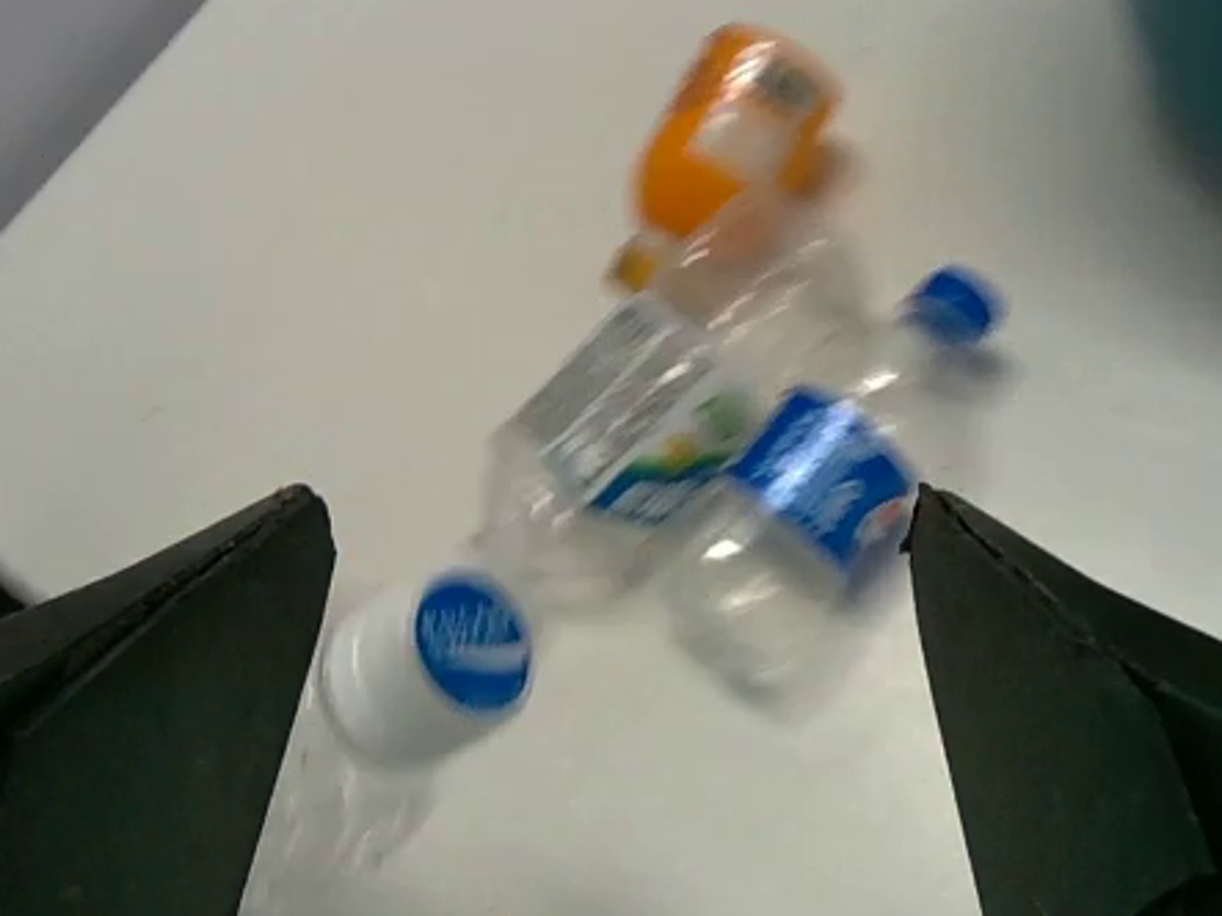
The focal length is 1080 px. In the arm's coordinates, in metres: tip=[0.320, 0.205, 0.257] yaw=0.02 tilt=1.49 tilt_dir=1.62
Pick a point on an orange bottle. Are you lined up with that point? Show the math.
Orange bottle: at (735, 131)
Spot straight below the gripper: (923, 853)
Offset right in the image: about -0.031 m
Offset up in the image: about 0.262 m
Image right, in the arm's axes = (cos(yaw), sin(yaw)) = (cos(0.02), sin(0.02)) = (1.000, 0.020)
Image up, in the arm's axes = (-sin(yaw), cos(yaw)) = (-0.020, 1.000)
Move = offset right * image right + offset up * image up = -0.031 * (1.000, 0.020) + 0.262 * (-0.020, 1.000) = (-0.036, 0.261) m
Target = tip + move = (0.320, 0.205) + (-0.036, 0.261) = (0.284, 0.466) m
Distance to move = sqrt((-0.036)^2 + 0.261^2) = 0.263 m
Lined up (within 0.02 m)? 0.263 >= 0.02, so no
